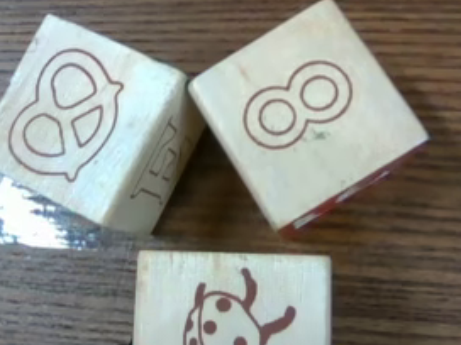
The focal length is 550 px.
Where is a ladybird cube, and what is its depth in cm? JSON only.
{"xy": [236, 335], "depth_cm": 8.3}
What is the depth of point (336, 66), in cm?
9.3
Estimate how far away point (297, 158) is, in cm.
9.2
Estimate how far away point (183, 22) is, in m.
0.13
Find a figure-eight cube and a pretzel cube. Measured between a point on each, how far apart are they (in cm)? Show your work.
Figure-eight cube: pixel (307, 110), depth ≈ 9.3 cm
Pretzel cube: pixel (83, 120), depth ≈ 9.7 cm
Offset across the image ≈ 3.9 cm
Depth offset = 9.7 - 9.3 = 0.4 cm
Total distance = √(offset across the image² + depth offset²) = √(3.9² + 0.4²) = 3.9 cm
